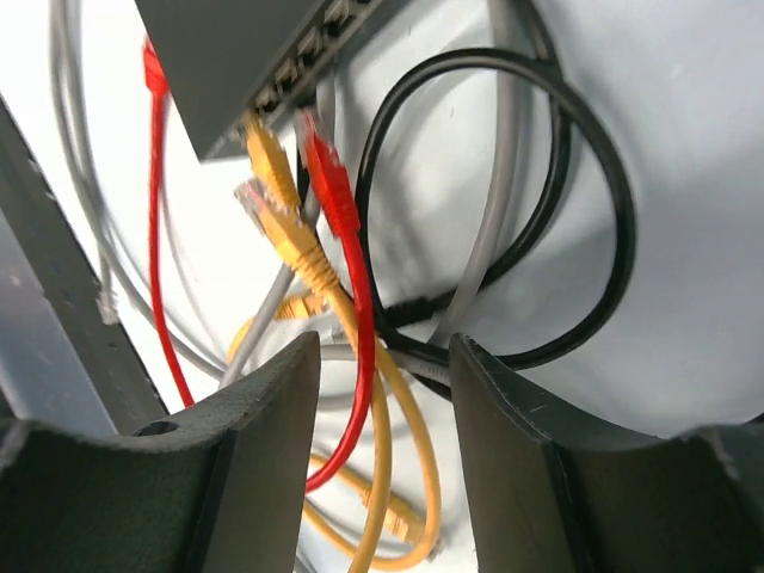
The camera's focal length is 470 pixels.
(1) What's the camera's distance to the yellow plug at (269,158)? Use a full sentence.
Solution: Seen from the camera, the yellow plug at (269,158) lies at a depth of 168 mm.
